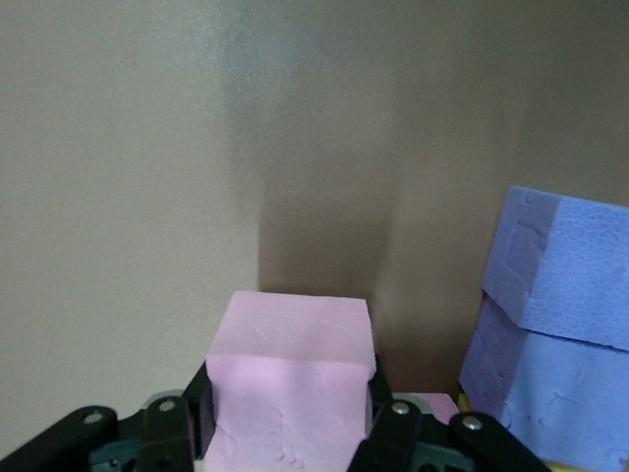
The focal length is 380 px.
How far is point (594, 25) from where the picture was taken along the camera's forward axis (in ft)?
0.61

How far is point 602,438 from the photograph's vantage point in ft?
0.57

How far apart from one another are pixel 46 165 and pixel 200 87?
0.304 ft

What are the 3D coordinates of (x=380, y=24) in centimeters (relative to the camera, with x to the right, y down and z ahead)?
(3.1, -10.6, 18.6)

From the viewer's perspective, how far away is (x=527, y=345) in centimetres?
16.7

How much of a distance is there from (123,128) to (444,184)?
0.562 ft

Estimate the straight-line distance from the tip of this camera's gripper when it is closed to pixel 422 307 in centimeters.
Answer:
9.4

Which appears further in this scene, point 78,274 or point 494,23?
point 78,274

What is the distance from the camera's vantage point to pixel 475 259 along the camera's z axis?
215 millimetres

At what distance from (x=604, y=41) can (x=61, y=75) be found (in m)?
0.27

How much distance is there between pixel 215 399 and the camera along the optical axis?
0.14 m

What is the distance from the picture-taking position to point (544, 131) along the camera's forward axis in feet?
0.65

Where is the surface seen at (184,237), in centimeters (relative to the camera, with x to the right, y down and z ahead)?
(-7.3, -0.1, 20.9)

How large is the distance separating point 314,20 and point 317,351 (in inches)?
6.12

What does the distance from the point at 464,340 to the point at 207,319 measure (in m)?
0.15

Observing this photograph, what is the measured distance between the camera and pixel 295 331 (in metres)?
0.14

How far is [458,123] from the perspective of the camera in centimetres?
19.7

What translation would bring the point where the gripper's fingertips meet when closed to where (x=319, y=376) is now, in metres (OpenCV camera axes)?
(0.011, -0.016, -0.035)

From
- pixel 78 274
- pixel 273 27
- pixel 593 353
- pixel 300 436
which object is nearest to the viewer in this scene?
pixel 300 436

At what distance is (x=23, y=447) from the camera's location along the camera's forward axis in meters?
0.09

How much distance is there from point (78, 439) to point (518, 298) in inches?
6.72

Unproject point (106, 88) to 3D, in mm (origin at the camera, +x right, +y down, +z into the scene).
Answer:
(-107, -76, 191)

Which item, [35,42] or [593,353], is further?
[35,42]

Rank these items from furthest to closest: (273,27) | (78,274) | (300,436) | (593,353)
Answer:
(78,274) > (273,27) > (593,353) > (300,436)

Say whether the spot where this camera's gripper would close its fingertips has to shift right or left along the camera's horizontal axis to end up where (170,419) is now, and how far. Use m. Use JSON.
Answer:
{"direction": "left", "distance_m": 0.031}

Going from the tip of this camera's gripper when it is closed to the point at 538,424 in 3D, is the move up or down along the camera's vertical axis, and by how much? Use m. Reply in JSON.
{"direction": "down", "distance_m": 0.023}

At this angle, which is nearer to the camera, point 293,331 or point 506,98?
point 293,331
